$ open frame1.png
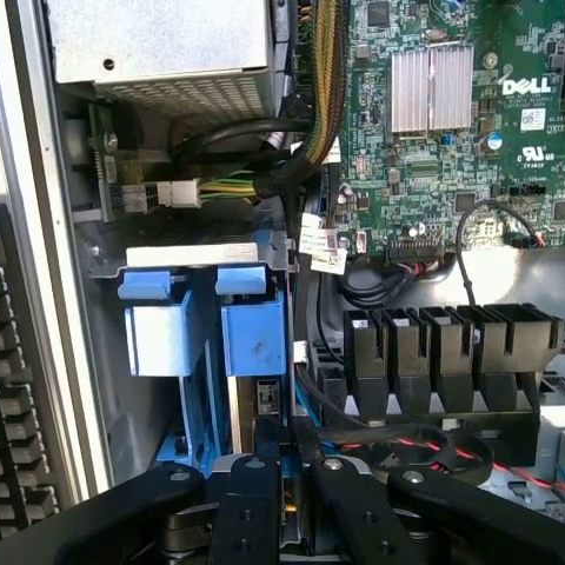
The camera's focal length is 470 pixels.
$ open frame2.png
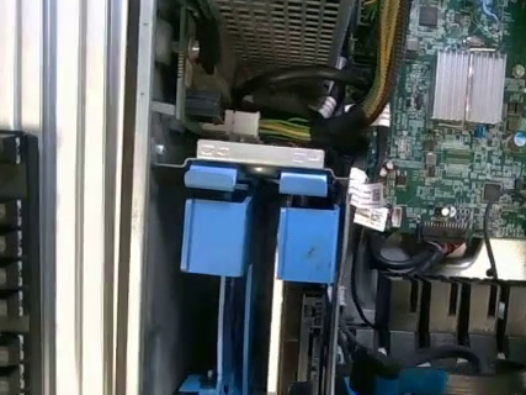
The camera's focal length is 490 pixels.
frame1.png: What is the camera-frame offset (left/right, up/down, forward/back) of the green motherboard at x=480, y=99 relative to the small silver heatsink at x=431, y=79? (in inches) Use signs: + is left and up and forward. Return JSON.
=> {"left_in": -1.2, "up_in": -0.3, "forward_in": 0.3}
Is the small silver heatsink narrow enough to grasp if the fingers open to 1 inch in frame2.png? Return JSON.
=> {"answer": false}
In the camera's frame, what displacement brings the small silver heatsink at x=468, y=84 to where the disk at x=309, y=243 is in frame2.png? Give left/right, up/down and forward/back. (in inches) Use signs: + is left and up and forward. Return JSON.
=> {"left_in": 3.7, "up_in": -3.9, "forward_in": -4.9}
